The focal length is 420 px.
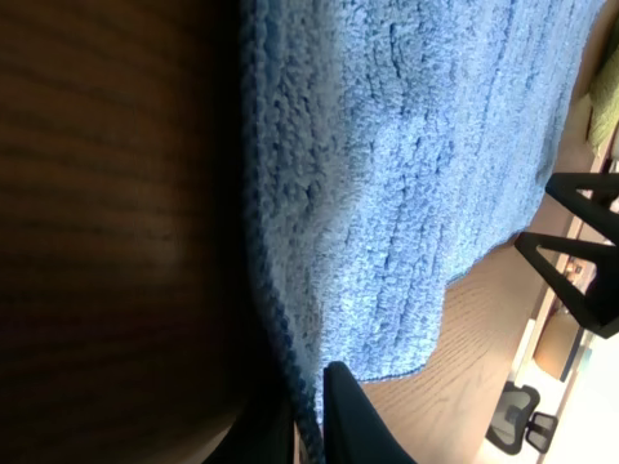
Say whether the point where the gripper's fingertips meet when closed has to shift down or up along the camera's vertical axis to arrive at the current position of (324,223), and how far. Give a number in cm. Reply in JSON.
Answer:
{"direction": "up", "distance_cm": 3.6}

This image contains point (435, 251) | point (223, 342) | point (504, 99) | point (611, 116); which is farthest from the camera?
point (611, 116)

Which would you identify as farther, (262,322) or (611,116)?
(611,116)

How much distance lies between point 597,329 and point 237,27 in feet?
1.076

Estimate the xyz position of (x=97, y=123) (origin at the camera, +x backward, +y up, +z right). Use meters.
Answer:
(-0.048, 0.013, -0.024)

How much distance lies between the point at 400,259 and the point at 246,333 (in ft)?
0.192

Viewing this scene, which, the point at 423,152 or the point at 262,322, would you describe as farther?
the point at 423,152

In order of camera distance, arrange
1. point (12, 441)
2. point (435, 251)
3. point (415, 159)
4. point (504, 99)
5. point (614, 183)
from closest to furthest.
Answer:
1. point (12, 441)
2. point (415, 159)
3. point (435, 251)
4. point (504, 99)
5. point (614, 183)

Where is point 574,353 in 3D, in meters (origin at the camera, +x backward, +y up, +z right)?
(-1.029, -0.299, 0.649)

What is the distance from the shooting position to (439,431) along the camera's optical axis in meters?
0.315

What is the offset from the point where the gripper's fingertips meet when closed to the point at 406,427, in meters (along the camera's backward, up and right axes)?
(-0.128, -0.070, 0.055)

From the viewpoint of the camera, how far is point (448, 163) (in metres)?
0.129

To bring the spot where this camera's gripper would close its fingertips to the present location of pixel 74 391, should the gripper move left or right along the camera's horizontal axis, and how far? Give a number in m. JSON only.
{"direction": "left", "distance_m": 0.029}

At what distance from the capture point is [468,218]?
180mm

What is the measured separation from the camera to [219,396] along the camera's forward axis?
8.1 cm

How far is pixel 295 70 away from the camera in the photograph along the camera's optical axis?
0.226 feet

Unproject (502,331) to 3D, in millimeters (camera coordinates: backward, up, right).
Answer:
(-451, -107, 207)

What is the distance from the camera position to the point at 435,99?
111 mm

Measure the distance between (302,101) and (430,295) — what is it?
0.320ft

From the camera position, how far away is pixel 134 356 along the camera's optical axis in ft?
0.203

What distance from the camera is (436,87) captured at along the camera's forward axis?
10.9 cm

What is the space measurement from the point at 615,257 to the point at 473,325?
115 mm

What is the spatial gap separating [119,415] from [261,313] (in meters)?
0.028

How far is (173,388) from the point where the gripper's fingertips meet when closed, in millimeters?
33

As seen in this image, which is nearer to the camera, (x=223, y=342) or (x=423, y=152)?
(x=223, y=342)

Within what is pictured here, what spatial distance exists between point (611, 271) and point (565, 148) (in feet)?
0.515

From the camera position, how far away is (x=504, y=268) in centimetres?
32.0
